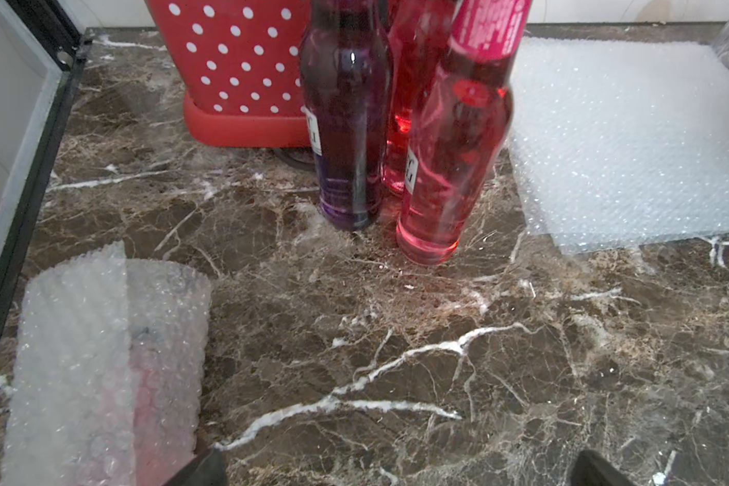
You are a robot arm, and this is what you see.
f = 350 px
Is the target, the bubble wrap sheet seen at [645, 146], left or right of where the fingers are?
Right, no doubt.
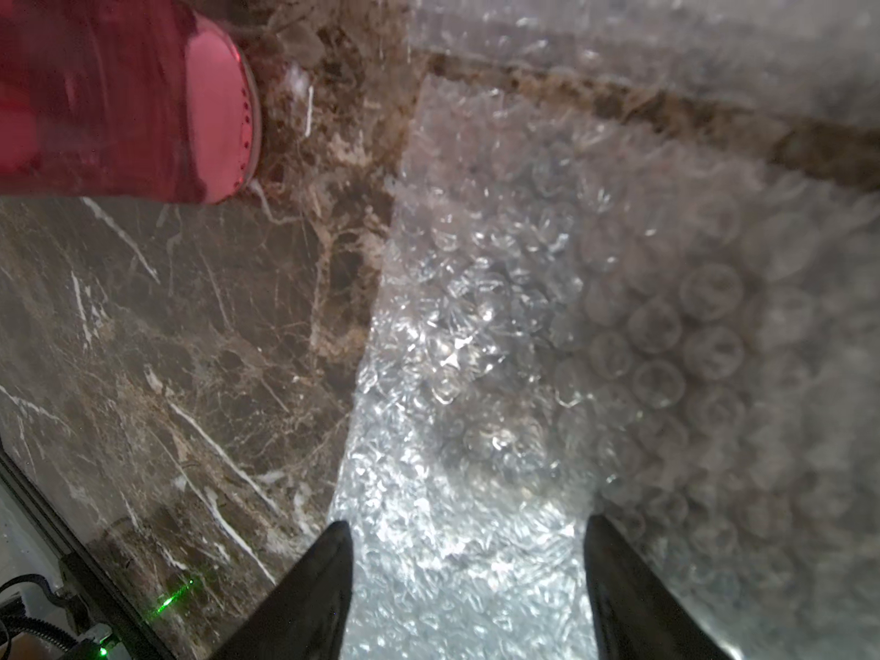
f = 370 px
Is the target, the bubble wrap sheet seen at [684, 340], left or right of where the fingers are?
Right, no doubt.
